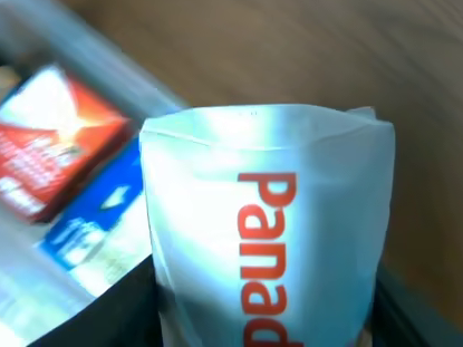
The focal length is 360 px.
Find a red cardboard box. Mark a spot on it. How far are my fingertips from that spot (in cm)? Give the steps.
Where the fingertips would meet: at (260, 277), depth ≈ 9.5 cm
Red cardboard box: at (55, 129), depth ≈ 23.4 cm
Ahead = object depth - fingertip depth = 23.4 - 9.5 = 13.9 cm
Right of the fingertips ≈ -13.3 cm
Down from the fingertips ≈ -4.4 cm
Total distance = √(ahead² + right² + down²) = √(13.9² + (-13.3)² + (-4.4)²) = 19.7 cm
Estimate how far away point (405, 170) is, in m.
0.323
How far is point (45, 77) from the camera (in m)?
0.244
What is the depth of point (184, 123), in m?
0.077
